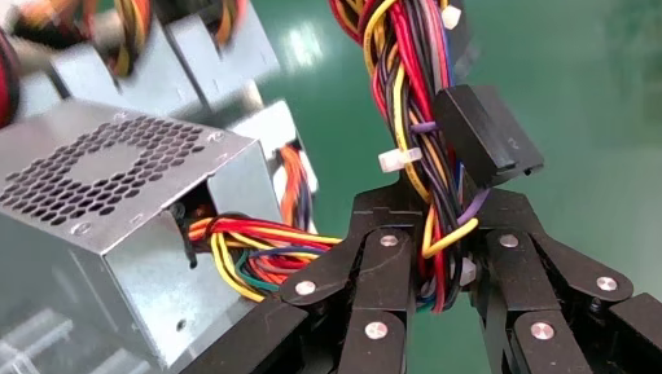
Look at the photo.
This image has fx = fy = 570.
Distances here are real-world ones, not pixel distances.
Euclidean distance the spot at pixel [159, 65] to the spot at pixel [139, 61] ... 1.7cm
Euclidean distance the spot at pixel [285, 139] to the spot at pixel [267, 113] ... 2.8cm
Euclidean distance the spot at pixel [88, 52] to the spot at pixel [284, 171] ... 16.9cm
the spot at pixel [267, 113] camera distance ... 47.5cm
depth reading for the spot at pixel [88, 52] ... 38.0cm
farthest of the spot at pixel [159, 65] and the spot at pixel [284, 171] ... the spot at pixel [284, 171]
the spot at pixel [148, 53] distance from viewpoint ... 40.6cm
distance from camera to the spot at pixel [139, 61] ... 39.8cm
